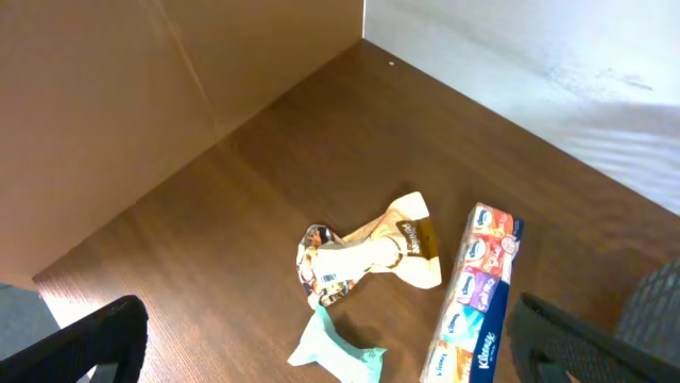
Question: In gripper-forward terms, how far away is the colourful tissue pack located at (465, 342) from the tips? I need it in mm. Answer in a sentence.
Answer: Moving straight along its axis, the tool tip reaches the level of the colourful tissue pack located at (465, 342) after 235 mm.

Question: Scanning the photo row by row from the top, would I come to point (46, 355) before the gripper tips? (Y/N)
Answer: N.

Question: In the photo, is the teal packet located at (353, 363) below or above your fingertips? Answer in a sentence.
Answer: In the photo, the teal packet located at (353, 363) is below the fingertips.

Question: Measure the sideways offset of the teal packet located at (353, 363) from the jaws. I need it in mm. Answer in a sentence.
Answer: The lateral offset of the teal packet located at (353, 363) from the gripper fingertips is 16 mm right.

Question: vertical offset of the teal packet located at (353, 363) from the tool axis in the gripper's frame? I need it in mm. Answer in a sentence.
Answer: The up/down offset of the teal packet located at (353, 363) from the tool axis, in gripper coordinates, is 310 mm down.

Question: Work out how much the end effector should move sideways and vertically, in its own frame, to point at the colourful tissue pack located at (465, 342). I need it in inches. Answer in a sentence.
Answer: The alignment correction needed for the colourful tissue pack located at (465, 342) in the gripper's own frame is 6.2 in right and 11.3 in down.

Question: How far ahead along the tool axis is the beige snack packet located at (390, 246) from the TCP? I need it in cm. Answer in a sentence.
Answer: The remaining forward travel before the fingers are even with the beige snack packet located at (390, 246) is 35.9 cm.

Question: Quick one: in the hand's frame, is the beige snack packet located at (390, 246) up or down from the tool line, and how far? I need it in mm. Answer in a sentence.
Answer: The TCP, moving up or down in gripper coordinates to center on the beige snack packet located at (390, 246), needs to go 228 mm down.

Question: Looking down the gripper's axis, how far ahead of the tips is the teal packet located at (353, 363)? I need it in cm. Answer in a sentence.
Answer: The forward distance from the fingertips along the gripper's axis to the teal packet located at (353, 363) is 22.2 cm.

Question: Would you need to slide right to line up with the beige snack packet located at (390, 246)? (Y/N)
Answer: Y

